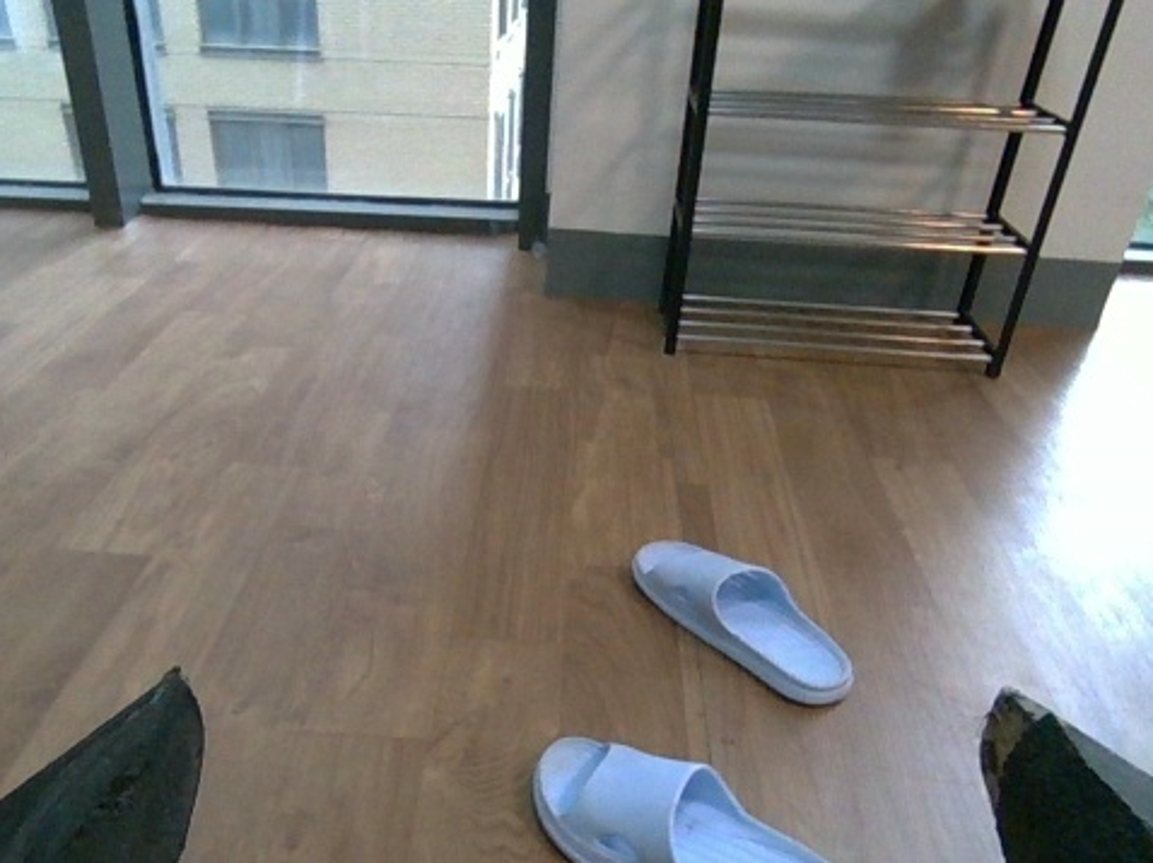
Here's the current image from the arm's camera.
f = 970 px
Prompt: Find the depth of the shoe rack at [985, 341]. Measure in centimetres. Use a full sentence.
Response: The distance from the camera to the shoe rack at [985, 341] is 144.7 centimetres.

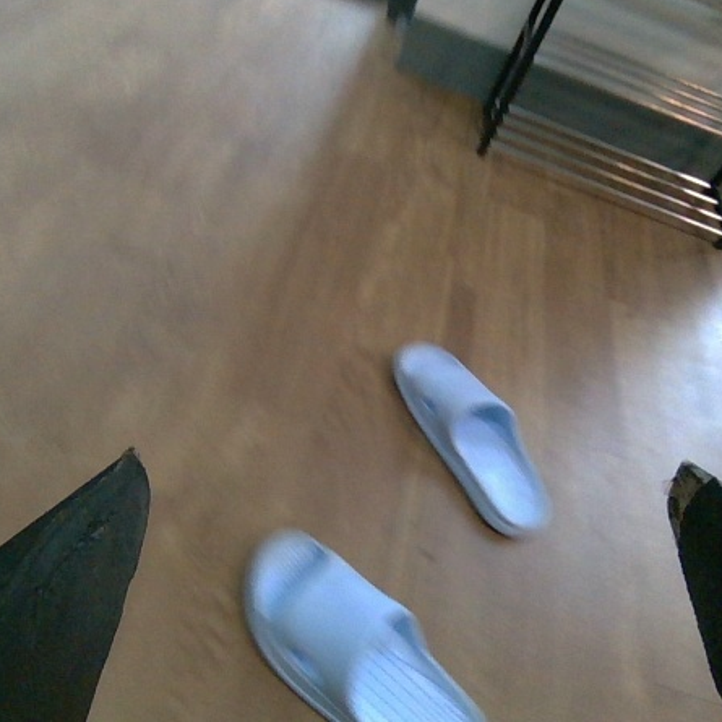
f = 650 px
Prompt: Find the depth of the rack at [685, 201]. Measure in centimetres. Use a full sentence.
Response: The distance from the camera to the rack at [685, 201] is 124.1 centimetres.

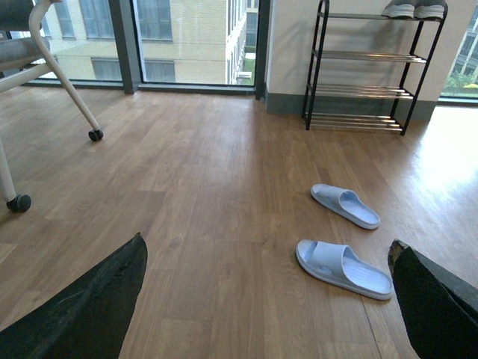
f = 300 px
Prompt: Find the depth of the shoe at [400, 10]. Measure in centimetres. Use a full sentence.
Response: The distance from the camera to the shoe at [400, 10] is 128.5 centimetres.

